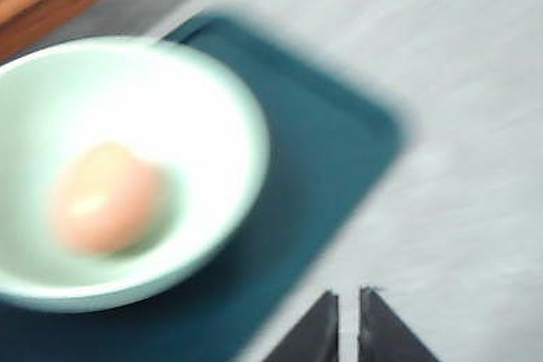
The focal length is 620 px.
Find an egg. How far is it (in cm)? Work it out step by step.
Position in the image: (107, 191)
Opposite edges: (73, 249), (136, 155)
Span in the image = sqrt((136 - 73)^2 + (249 - 155)^2) = 113 px
Real span ≈ 4.9 cm
Distance = focal length * real span / span in the image = 620 * 4.9 / 113 = 26.9 cm
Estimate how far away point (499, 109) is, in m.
0.41
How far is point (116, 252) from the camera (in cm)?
29.5
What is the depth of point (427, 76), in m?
0.41
